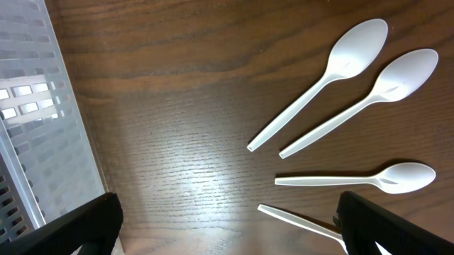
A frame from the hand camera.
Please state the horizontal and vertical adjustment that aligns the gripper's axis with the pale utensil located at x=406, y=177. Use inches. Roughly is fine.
right by 7 inches and down by 3 inches
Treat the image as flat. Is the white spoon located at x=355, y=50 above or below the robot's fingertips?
above
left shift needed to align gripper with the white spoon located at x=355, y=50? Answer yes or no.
no
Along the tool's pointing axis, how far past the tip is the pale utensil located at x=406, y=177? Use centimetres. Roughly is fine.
about 13 centimetres
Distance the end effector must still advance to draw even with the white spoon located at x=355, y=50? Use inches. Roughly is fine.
about 6 inches
